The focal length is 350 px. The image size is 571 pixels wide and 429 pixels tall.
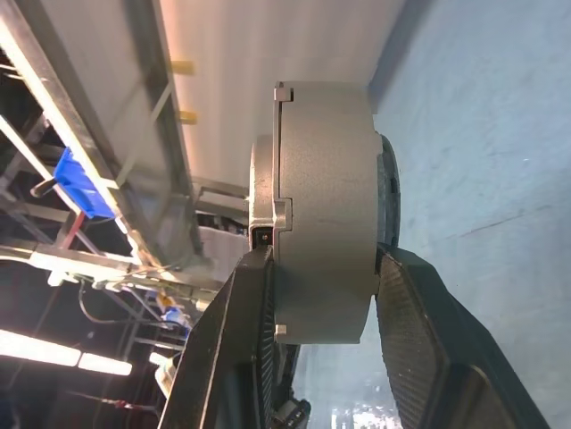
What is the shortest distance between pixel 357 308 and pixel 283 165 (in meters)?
0.04

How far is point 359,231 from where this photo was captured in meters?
0.09

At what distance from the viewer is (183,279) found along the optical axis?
0.92 meters

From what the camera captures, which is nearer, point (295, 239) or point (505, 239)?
point (295, 239)

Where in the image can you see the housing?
[326, 215]

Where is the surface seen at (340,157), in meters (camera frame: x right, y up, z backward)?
(0.015, 0.015, -0.091)

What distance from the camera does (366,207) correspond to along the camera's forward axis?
8.8cm

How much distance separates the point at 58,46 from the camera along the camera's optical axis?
0.36 meters

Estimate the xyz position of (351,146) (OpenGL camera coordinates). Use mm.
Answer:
(18, 18, -92)

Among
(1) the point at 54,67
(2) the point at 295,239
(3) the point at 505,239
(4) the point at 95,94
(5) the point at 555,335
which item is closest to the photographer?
(2) the point at 295,239

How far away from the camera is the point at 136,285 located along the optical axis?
2.815 feet

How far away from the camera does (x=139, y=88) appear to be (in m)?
0.56

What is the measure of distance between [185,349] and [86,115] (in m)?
0.46

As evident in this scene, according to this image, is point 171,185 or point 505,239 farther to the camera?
point 171,185

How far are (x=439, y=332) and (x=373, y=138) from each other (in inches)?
2.01

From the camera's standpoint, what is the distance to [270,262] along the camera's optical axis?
8.6cm

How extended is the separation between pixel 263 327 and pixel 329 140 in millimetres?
51

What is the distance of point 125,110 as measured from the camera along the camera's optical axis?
530 mm
